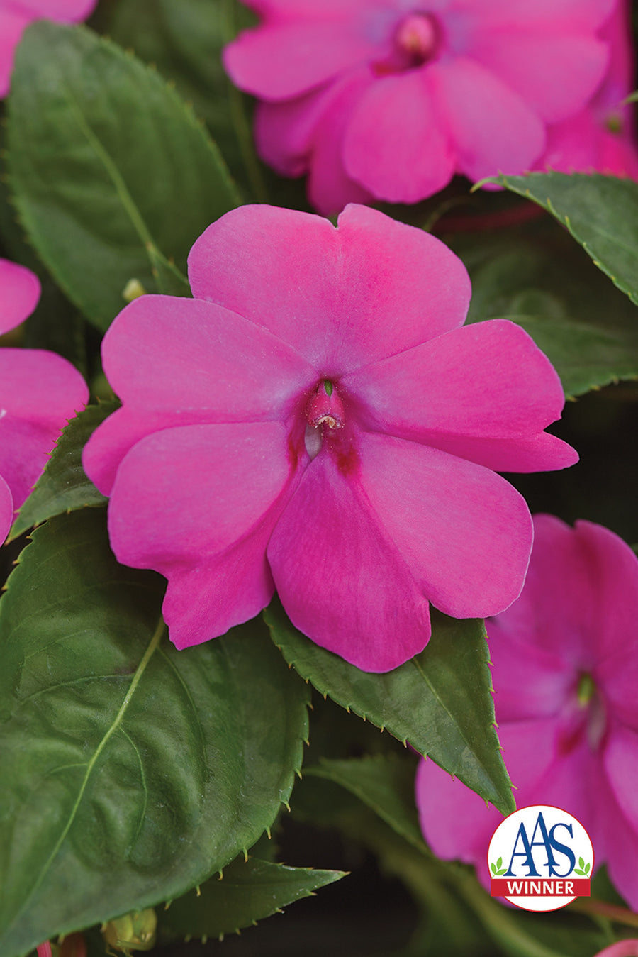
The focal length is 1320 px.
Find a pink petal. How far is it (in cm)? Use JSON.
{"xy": [331, 282], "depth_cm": 17.8}
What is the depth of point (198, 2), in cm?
26.3
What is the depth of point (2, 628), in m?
0.183
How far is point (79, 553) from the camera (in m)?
0.194
